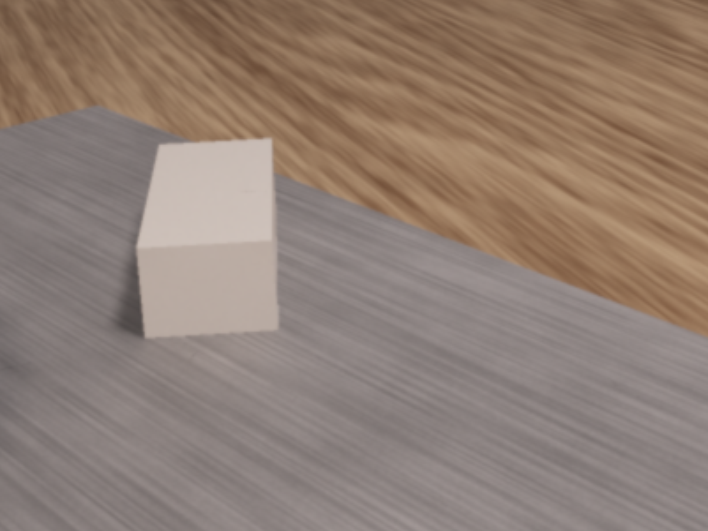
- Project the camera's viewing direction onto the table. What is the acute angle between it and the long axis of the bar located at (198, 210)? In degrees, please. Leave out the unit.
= 2
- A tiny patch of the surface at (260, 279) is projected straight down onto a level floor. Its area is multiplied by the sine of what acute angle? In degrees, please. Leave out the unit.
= 0
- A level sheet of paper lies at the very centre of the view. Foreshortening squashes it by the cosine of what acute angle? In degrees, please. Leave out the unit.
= 68
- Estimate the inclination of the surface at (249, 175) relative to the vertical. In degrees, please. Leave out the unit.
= 90
